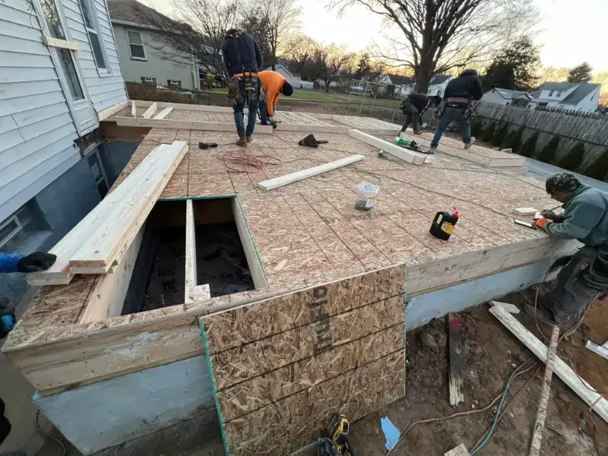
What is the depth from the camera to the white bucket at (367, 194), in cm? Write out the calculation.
Edges: (367, 181), (367, 210)
Physical size across the view ≈ 32.3 cm
Size in pixels = 210 − 181 = 29 px
Focal length ≈ 260 px
Depth = focal length × physical size ÷ size in pixels = 260 × 32.3 ÷ 29 = 289.6 cm
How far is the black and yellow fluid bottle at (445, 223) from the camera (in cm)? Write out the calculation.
Edges: (454, 207), (439, 239)
Physical size across the view ≈ 33.7 cm
Size in pixels = √((454 − 439)² + (239 − 207)²) = 35 px
Depth = focal length × physical size ÷ size in pixels = 260 × 33.7 ÷ 35 = 250.3 cm
